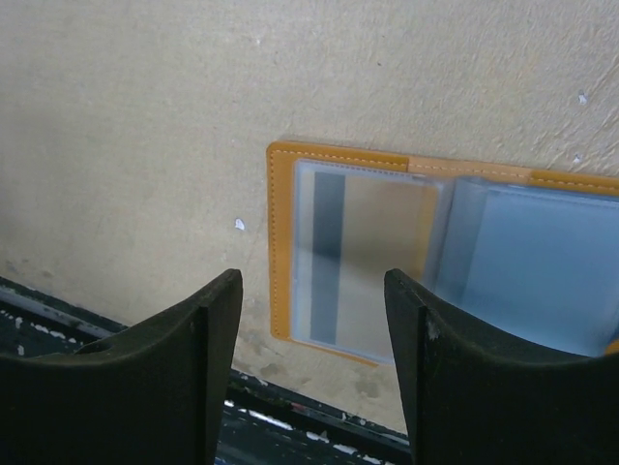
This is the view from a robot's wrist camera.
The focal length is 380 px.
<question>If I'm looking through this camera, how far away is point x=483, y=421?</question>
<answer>64 millimetres.</answer>
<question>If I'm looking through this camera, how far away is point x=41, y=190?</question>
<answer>223 millimetres.</answer>
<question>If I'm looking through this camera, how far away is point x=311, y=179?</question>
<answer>163 millimetres.</answer>
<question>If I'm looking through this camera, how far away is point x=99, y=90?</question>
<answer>181 millimetres.</answer>
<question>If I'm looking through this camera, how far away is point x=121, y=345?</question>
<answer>76 millimetres.</answer>
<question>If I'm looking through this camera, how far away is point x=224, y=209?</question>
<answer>185 millimetres.</answer>
